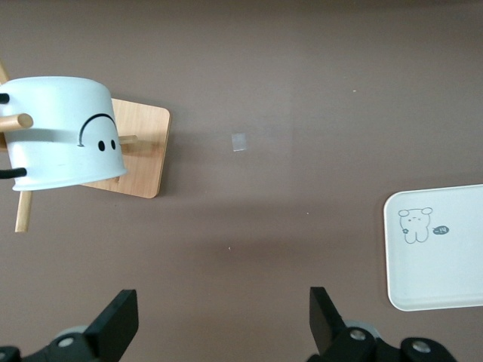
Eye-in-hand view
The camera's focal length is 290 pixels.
The depth of the white cup is 9.5 inches.
The depth of the wooden block @ x=143, y=121 is 20.1 inches.
The sideways correction needed to align the end effector with the wooden block @ x=143, y=121 is 6.5 inches to the left.
The TCP must translate sideways to align with the white cup, by 5.3 inches to the left.
